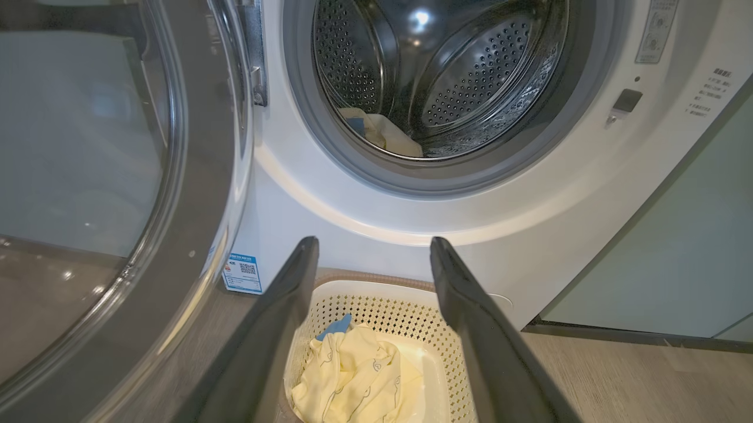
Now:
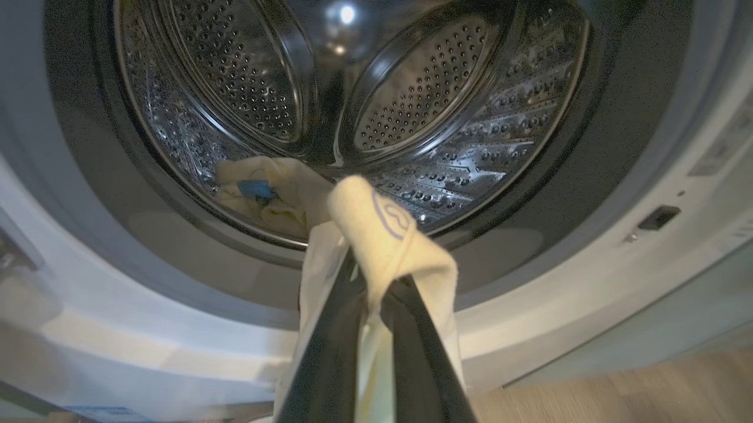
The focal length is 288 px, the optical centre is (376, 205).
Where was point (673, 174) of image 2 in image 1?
[624, 62]
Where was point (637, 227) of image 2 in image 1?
[613, 108]
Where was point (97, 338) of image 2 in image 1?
[274, 169]
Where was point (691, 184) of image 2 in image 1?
[642, 70]
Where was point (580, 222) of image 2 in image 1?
[567, 100]
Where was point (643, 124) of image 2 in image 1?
[590, 27]
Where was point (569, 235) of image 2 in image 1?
[562, 112]
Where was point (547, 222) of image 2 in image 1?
[551, 112]
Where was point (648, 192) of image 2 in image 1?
[611, 78]
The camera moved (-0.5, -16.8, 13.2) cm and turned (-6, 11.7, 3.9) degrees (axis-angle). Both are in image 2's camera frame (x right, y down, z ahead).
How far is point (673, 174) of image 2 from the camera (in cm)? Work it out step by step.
Match in image 1: (624, 62)
Lens distortion: too large to triangulate
Depth ≈ 16.7 cm
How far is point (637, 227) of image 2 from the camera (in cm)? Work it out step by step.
Match in image 1: (613, 108)
Lens distortion: too large to triangulate
Depth ≈ 20.2 cm
